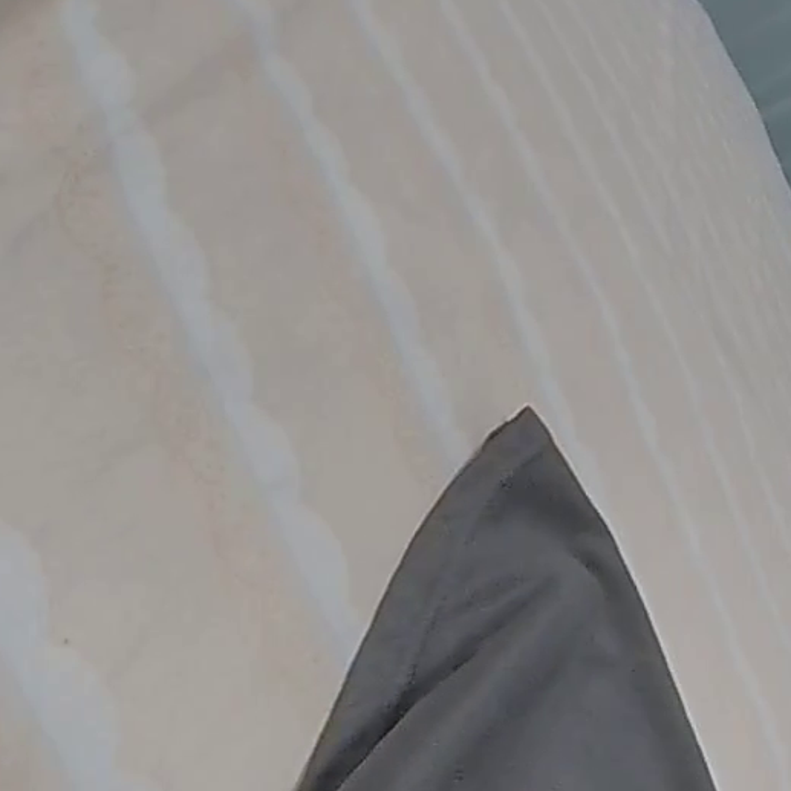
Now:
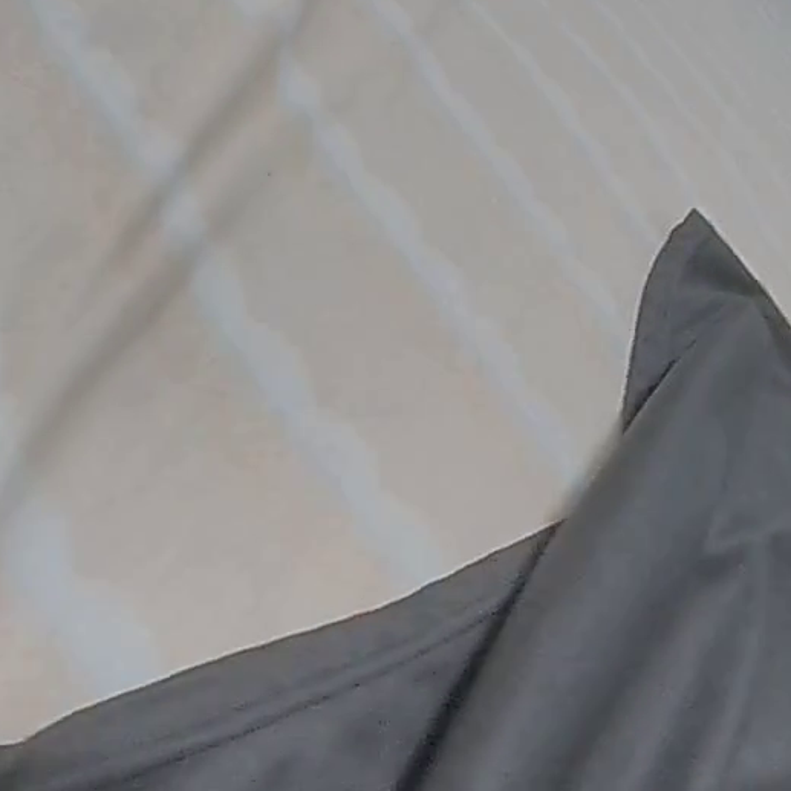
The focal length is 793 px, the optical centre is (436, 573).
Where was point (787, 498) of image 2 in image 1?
out of view
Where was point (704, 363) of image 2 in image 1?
[478, 682]
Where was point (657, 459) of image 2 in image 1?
out of view
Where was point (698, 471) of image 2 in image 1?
out of view
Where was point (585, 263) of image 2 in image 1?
[311, 510]
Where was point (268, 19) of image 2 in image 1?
out of view
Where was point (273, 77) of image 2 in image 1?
out of view
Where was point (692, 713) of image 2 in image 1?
out of view
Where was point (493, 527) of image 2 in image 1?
out of view
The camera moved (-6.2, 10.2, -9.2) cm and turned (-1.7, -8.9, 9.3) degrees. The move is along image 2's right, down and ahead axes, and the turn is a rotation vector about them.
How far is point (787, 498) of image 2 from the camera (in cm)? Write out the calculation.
In image 1: out of view, so can't triangulate
Depth by eye ≈ 31.5 cm
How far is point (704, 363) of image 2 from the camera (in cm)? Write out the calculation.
In image 1: (478, 682)
Lens distortion: too large to triangulate
Depth by eye ≈ 29.2 cm
